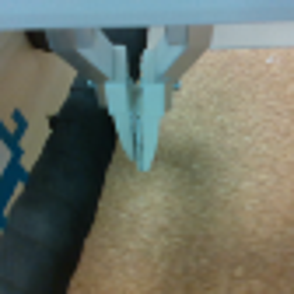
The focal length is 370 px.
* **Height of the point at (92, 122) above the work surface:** 4.9 cm
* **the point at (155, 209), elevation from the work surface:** 0.0 cm
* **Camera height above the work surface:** 27.5 cm
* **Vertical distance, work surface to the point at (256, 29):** 1.8 cm
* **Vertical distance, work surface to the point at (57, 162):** 5.4 cm
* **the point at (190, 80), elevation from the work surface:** 0.0 cm
